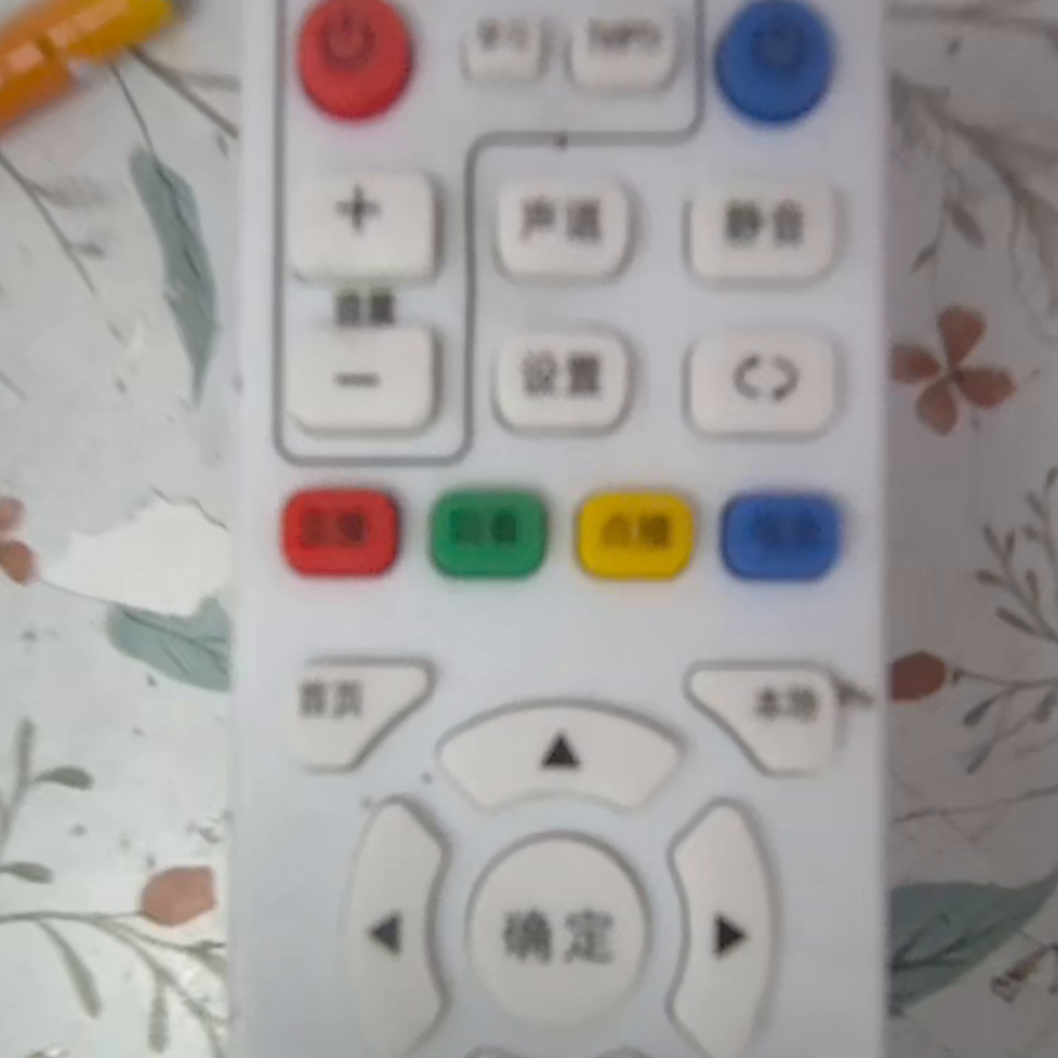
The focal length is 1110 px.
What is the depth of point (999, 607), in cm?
13.6
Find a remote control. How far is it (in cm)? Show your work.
Location: (561, 194)
Edges: (235, 795), (880, 796)
Apparent size = √((880 − 235)² + (796 − 795)²) = 645 px
Actual size ≈ 4.6 cm
Distance = focal length × actual size / apparent size = 1110 × 4.6 / 645 = 7.9 cm
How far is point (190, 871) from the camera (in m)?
0.15
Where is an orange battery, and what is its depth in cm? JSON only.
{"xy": [112, 9], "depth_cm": 15.0}
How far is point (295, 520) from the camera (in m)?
0.08
